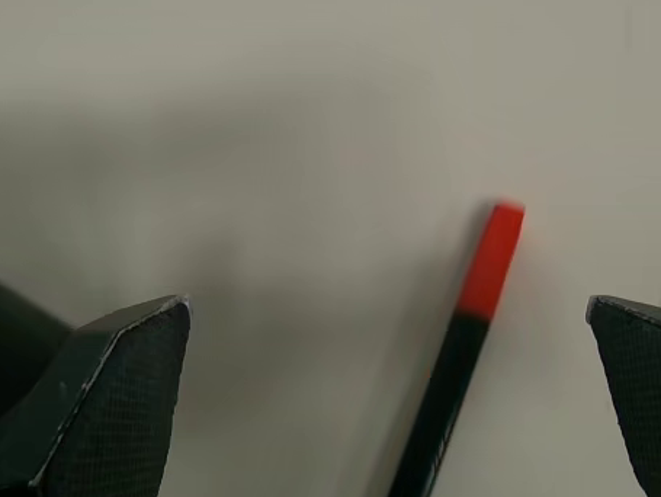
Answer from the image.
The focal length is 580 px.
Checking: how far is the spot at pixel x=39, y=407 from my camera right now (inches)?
2.5in, roughly.

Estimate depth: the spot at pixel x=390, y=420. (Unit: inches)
About 5.7in.

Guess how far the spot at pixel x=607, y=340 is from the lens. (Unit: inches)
Maybe 3.8in.

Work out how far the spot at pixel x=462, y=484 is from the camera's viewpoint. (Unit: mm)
About 134mm from the camera.

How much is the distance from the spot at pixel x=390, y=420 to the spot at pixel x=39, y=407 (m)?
The distance is about 0.098m.

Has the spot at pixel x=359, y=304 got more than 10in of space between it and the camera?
no

